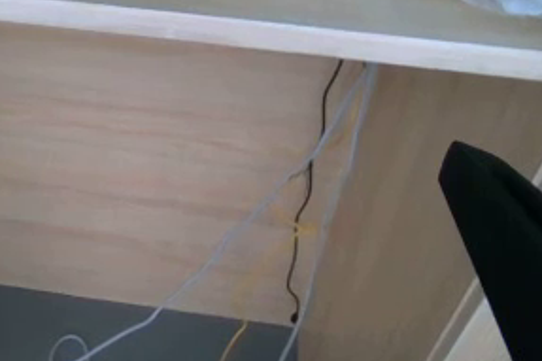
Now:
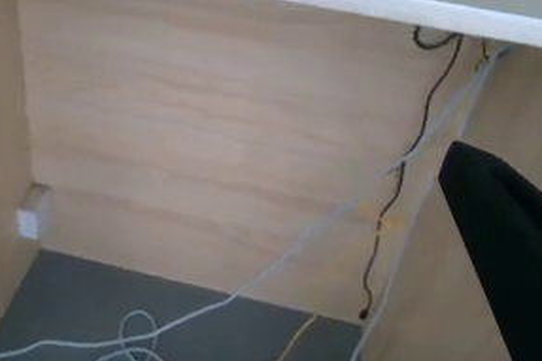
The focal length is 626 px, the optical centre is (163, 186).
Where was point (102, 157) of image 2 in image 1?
[11, 183]
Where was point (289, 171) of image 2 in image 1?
[200, 181]
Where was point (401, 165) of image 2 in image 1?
[308, 166]
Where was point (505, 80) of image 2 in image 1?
[389, 75]
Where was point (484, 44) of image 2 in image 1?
hidden
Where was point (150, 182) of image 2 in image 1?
[63, 204]
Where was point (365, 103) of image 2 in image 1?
[264, 107]
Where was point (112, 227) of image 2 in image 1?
[33, 253]
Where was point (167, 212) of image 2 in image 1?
[85, 233]
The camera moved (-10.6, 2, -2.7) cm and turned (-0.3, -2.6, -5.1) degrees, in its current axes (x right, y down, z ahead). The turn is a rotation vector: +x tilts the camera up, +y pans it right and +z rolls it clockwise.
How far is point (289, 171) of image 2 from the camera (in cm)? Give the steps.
In image 1: (200, 181)
Lens distortion: small
Without the rotation = (200, 181) rotated by (0.3, 2.6, 5.1) degrees = (229, 182)
Shift in x = 229 - 289 = -60 px
Pixels from centre = 229 - 163 = 66 px
Depth = (focal length * move right - pixels from centre * move ahead) / shift = (626 * (-10.6) - 66 * (-2.7)) / (-60) = (-6635.6 - (-178.2)) / (-60) = -6457.4 / (-60) = 107.6 cm
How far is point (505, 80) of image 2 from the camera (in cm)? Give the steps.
In image 1: (389, 75)
Lens distortion: small
Without the rotation = (389, 75) rotated by (0.3, 2.6, 5.1) degrees = (431, 92)
Shift in x = 431 - 505 = -74 px
Pixels from centre = 431 - 163 = 268 px
Depth = (focal length * move right - pixels from centre * move ahead) / shift = (626 * (-10.6) - 268 * (-2.7)) / (-74) = (-6635.6 - (-723.6)) / (-74) = -5912 / (-74) = 79.9 cm
